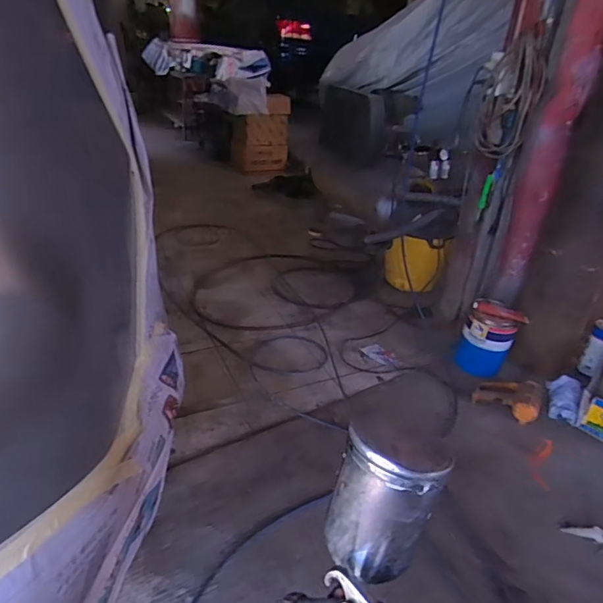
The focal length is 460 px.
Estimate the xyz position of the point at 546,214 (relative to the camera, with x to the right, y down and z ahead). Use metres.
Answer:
(0.819, -0.290, 1.553)

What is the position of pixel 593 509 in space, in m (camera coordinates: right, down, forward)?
(0.777, 0.552, 1.233)

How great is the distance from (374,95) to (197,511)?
205.8 centimetres

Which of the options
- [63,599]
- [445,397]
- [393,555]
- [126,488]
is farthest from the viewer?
[445,397]

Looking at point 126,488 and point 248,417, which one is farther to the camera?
point 248,417

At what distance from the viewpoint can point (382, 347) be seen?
1814 millimetres

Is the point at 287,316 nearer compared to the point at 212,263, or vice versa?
the point at 287,316

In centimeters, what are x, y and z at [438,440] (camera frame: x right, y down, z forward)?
(40.2, 40.6, 135.7)

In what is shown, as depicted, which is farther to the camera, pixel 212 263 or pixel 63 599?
pixel 212 263

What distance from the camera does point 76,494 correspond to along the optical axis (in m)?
0.405

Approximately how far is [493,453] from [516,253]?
29.42 inches

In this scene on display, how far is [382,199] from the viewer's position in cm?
243.8

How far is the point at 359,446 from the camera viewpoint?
327 mm

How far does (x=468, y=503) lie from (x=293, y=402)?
0.559 metres

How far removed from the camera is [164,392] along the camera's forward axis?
28.39 inches

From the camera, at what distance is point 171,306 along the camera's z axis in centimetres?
190.0

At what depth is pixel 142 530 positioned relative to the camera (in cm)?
95.4

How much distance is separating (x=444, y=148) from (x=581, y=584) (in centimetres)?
197.7

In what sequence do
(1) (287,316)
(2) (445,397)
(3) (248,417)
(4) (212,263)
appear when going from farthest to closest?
(4) (212,263), (1) (287,316), (2) (445,397), (3) (248,417)

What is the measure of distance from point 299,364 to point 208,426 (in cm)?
41.4

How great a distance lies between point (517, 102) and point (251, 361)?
3.827 feet

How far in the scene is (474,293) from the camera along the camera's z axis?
5.781ft

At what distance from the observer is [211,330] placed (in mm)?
1782
